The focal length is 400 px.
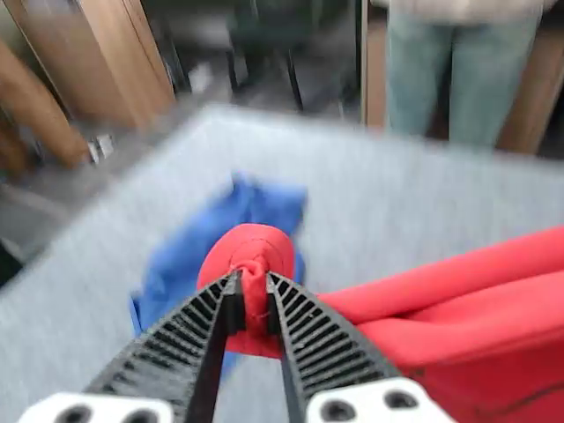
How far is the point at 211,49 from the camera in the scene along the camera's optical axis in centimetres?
264.9

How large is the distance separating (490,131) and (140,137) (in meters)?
1.764

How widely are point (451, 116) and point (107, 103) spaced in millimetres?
1889

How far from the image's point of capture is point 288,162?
21.47 inches

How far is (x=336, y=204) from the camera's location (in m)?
0.485

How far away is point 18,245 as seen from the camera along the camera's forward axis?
181.1cm

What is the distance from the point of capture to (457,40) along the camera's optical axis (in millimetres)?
880

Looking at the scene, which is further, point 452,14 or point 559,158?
point 559,158

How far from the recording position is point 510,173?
47.5 centimetres

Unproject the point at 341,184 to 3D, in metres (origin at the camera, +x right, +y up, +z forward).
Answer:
(0.087, 0.029, 0.504)

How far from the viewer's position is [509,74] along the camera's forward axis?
895mm

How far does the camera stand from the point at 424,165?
19.82 inches

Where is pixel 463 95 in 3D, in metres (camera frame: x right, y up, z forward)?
(0.463, 0.271, 0.972)

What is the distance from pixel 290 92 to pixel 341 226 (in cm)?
182.6

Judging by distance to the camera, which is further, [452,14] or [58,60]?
[58,60]

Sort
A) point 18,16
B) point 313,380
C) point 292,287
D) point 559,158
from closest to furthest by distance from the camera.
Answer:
point 313,380
point 292,287
point 559,158
point 18,16

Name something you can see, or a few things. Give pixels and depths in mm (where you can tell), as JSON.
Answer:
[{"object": "red shirt", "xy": [250, 265]}, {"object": "blue shirt", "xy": [198, 236], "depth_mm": 483}]

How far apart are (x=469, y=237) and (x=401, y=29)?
0.645 meters
